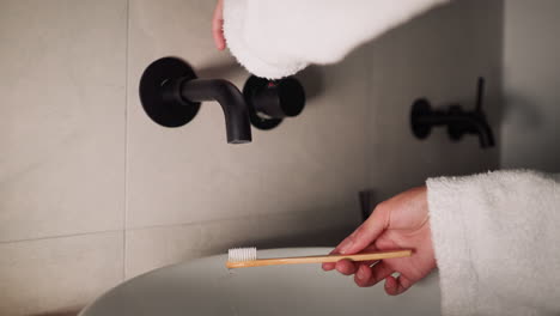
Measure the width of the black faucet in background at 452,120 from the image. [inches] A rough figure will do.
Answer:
roughly 5 in
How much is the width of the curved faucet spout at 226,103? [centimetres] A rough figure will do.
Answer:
roughly 3 cm
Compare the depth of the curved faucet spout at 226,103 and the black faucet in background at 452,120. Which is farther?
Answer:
the black faucet in background
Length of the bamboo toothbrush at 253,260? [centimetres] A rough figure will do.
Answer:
roughly 19 cm
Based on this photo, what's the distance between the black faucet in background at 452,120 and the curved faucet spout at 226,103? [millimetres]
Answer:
roughly 588 mm
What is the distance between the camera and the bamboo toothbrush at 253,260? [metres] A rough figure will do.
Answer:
roughly 0.63 m
